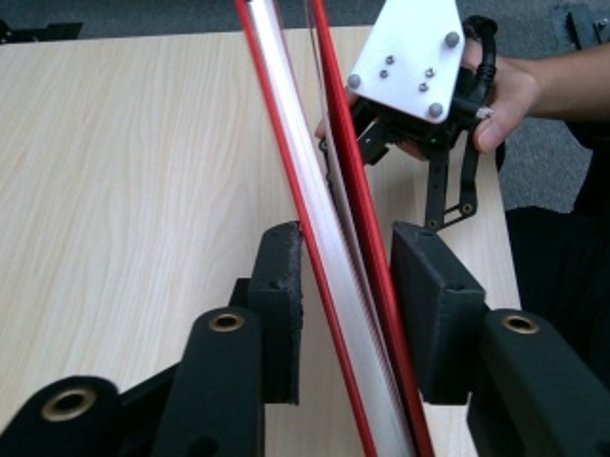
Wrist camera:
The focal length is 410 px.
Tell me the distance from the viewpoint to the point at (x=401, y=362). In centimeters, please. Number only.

8.6

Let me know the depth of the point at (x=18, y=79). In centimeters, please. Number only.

50.3

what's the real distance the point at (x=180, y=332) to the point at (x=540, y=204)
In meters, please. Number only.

0.999

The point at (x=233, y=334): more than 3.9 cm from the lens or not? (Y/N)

Y

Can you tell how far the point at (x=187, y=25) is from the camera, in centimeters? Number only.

147.3

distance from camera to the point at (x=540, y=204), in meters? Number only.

1.037

